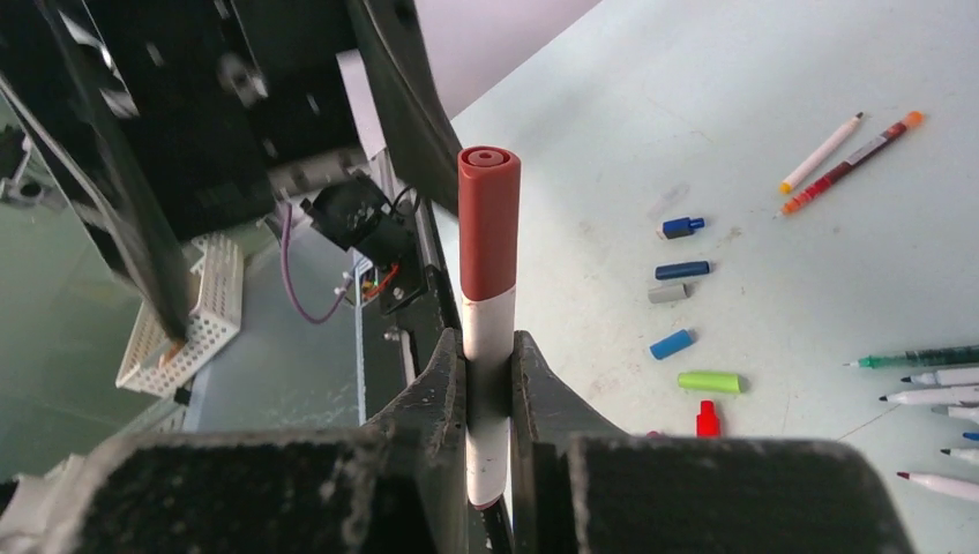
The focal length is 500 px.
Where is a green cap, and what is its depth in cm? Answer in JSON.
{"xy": [718, 381], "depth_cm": 34.3}
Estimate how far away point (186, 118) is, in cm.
16.8
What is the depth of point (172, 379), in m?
0.835
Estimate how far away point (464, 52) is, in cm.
82.1
